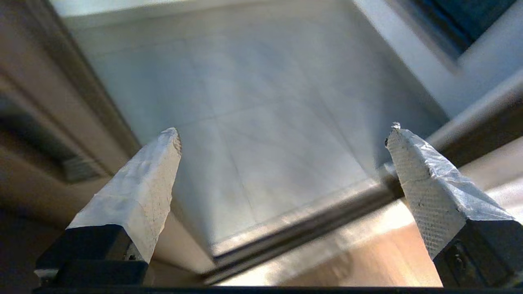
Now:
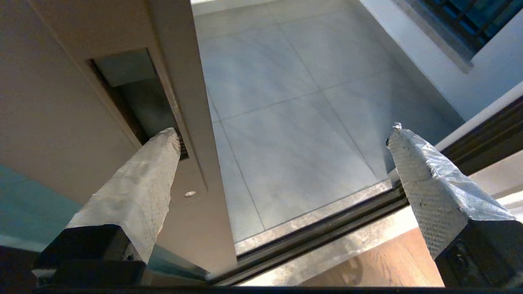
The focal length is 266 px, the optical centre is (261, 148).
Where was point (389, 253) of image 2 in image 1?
[378, 247]
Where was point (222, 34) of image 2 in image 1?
[218, 31]
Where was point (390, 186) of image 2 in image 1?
[379, 182]
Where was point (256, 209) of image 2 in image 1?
[250, 205]
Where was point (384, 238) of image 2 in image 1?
[373, 232]
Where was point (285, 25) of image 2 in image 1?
[280, 23]
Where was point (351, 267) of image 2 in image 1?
[342, 261]
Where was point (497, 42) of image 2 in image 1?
[483, 45]
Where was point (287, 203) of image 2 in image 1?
[280, 198]
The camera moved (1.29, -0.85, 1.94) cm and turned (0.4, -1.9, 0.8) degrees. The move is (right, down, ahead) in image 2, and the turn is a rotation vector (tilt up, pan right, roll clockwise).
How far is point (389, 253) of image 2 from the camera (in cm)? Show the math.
Match in image 1: (378, 247)
Lens distortion: small
Without the rotation = (378, 247) rotated by (-0.4, 1.9, -0.8) degrees = (390, 249)
Parallax in y = 249 − 253 = -4 px, too small to triangulate
Depth by eye ≈ 107.1 cm
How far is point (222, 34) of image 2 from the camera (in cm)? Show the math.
Match in image 1: (218, 31)
Lens distortion: small
Without the rotation = (218, 31) rotated by (-0.4, 1.9, -0.8) degrees = (226, 34)
Parallax in x = 226 − 222 = 4 px, too small to triangulate
Depth by eye ≈ 157.9 cm
